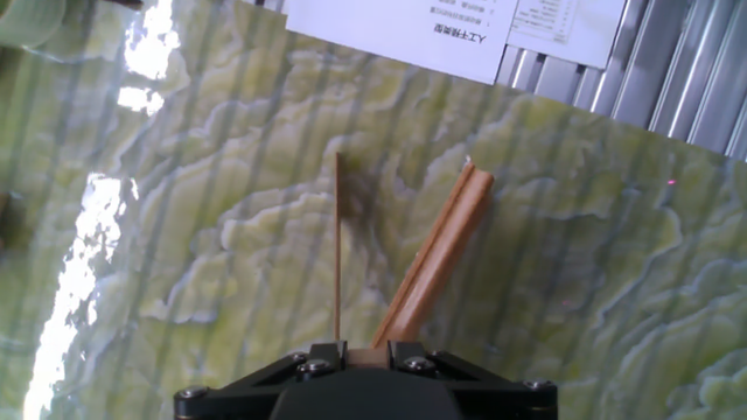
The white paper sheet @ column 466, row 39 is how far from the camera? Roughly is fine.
0.51 metres
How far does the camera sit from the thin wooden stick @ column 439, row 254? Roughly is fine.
0.28 metres
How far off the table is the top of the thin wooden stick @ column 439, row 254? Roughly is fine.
0.26 metres
